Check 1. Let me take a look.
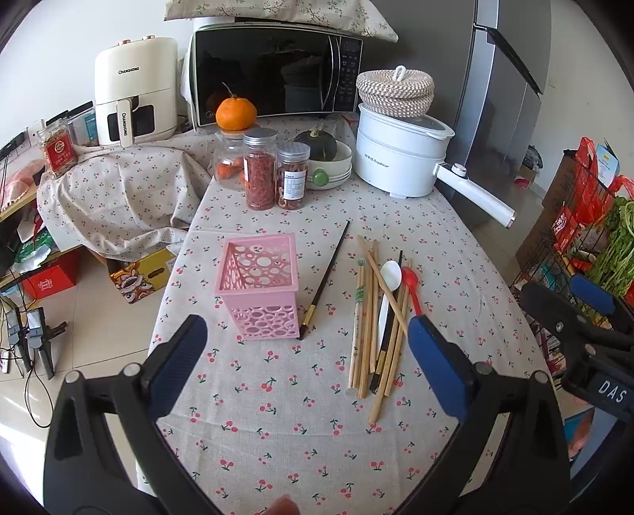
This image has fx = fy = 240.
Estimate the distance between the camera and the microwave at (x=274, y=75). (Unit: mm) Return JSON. {"answer_mm": 482}
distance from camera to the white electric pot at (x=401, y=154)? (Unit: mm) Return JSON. {"answer_mm": 448}
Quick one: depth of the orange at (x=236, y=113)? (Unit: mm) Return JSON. {"answer_mm": 400}
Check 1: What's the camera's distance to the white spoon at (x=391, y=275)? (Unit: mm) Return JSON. {"answer_mm": 348}
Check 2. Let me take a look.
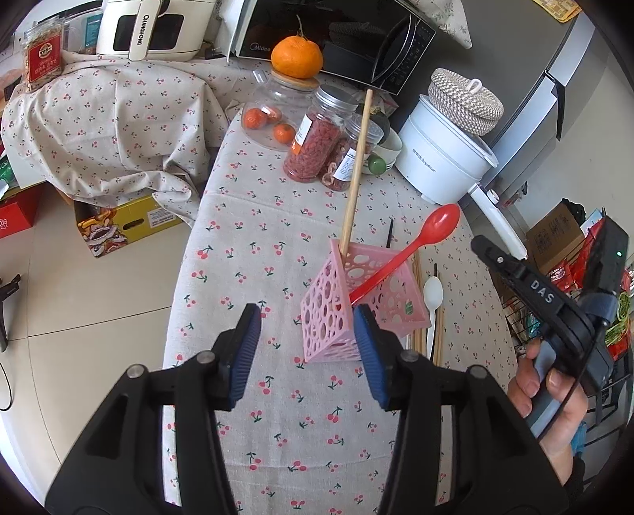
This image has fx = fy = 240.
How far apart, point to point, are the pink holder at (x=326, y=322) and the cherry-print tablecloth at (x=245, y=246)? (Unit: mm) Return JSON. {"answer_mm": 136}
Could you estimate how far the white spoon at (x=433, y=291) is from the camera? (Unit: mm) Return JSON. {"answer_mm": 328}
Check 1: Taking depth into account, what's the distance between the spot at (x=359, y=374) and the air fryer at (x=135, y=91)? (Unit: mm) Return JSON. {"answer_mm": 695}
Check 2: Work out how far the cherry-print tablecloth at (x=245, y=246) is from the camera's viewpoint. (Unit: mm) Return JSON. {"answer_mm": 269}
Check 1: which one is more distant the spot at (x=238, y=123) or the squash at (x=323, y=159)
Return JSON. {"answer": "squash at (x=323, y=159)"}
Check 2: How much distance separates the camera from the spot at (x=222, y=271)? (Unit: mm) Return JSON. {"answer_mm": 245}
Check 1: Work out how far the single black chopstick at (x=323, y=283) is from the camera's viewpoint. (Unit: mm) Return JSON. {"answer_mm": 339}
